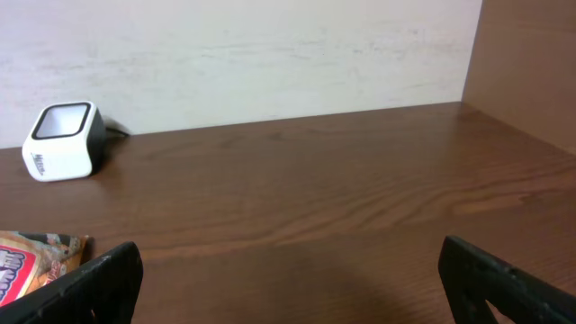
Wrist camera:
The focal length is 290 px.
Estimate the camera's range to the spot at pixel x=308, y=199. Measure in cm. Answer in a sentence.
I'd say 39.0 cm.
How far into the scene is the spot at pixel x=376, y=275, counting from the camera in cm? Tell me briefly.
28.3 cm.
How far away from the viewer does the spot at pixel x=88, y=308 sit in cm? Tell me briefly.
7.0 cm, roughly.
